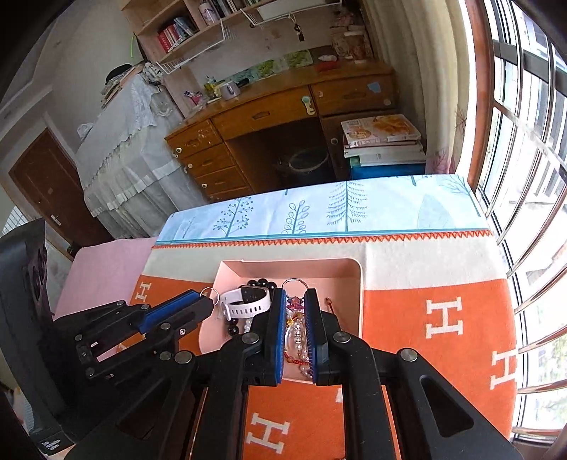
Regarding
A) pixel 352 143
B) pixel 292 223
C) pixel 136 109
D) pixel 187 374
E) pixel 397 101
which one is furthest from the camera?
pixel 136 109

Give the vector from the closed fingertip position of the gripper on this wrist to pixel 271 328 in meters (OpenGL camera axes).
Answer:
(-0.010, 0.001, 0.043)

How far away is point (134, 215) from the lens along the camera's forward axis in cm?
138.3

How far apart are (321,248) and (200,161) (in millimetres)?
1085

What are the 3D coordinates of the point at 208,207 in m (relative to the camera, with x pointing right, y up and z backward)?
(-0.188, 0.080, -0.456)

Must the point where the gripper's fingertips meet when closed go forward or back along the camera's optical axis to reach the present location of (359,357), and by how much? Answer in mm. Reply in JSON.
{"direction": "back", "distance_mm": 62}

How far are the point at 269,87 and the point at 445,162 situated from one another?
0.802 m

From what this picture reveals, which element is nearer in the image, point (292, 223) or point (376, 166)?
point (292, 223)

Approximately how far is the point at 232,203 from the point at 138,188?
3.974 ft

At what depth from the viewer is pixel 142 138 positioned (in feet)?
3.100

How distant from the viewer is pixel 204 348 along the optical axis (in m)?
0.214

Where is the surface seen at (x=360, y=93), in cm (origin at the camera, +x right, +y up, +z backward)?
(26.6, 59.2, -67.6)

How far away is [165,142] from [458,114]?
4.605 ft

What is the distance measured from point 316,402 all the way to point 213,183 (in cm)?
128.1

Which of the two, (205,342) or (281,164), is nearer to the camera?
(205,342)

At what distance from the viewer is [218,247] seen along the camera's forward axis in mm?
364

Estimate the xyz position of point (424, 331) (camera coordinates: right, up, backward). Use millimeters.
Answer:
(139, -93, -186)

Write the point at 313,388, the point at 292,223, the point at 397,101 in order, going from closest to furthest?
the point at 313,388 → the point at 292,223 → the point at 397,101

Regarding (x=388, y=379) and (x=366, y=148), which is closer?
(x=388, y=379)

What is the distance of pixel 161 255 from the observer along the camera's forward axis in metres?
0.417

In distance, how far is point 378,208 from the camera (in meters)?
0.300

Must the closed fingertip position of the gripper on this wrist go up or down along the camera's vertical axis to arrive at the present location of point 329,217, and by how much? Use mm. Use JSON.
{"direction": "up", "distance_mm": 75}

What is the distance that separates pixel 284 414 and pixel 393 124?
0.797 m

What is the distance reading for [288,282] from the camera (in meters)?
0.277

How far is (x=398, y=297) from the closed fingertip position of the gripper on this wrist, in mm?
149

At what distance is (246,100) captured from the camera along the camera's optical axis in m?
0.778

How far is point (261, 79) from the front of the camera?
103.1 centimetres
